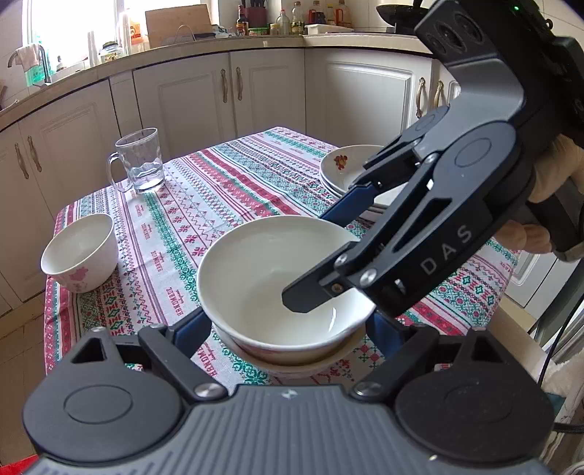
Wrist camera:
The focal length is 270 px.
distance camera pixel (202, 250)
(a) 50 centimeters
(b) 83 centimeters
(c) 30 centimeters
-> c
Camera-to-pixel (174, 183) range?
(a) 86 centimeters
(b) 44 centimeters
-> b
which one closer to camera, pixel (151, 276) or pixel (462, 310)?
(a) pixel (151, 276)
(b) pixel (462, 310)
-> b
